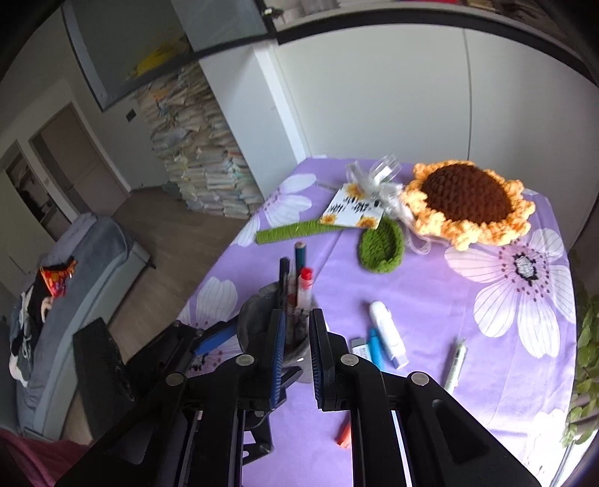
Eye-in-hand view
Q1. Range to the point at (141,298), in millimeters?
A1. ~1199 mm.

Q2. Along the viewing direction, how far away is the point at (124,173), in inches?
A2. ~101.2 in.

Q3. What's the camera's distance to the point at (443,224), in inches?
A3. ~9.5 in.

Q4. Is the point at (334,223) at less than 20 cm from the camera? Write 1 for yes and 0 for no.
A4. 0

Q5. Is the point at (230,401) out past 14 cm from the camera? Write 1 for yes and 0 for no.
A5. 0

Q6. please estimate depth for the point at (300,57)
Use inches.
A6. ~18.4 in.

